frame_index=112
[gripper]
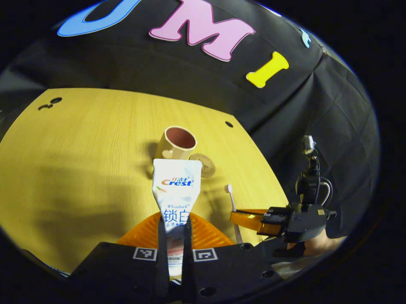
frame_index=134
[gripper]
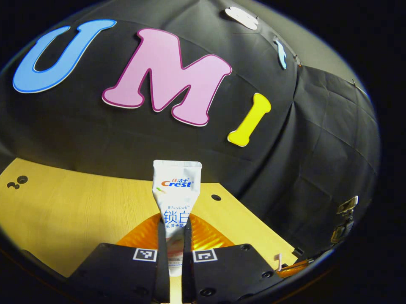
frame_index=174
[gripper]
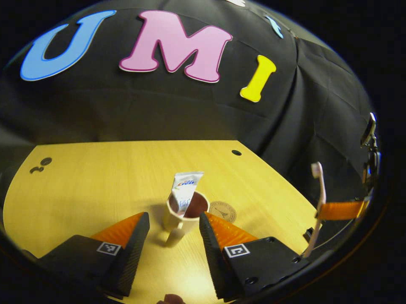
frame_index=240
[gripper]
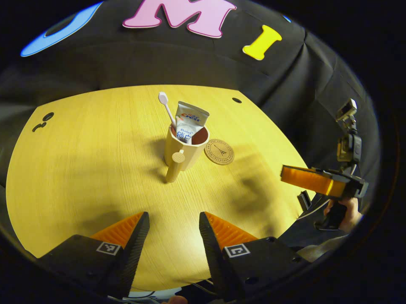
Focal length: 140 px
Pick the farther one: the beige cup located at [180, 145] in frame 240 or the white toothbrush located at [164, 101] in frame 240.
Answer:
The beige cup
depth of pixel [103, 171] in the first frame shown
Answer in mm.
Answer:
About 232 mm
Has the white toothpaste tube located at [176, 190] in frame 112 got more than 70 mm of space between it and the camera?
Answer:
Yes
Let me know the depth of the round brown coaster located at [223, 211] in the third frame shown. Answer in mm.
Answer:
About 325 mm
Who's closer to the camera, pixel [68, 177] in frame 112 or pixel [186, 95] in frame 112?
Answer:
Pixel [68, 177] in frame 112
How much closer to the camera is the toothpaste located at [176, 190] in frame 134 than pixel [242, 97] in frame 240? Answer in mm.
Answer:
582 mm
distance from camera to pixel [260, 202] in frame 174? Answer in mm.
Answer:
About 392 mm
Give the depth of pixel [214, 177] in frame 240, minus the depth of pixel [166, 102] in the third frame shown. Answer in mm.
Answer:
-115 mm
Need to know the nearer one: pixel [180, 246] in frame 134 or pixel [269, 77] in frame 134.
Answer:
Pixel [180, 246] in frame 134
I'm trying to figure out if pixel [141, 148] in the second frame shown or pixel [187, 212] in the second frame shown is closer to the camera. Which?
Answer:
Pixel [187, 212] in the second frame shown
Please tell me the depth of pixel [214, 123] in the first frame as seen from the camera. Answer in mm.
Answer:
About 645 mm
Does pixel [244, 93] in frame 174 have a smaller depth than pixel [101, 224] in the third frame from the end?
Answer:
No
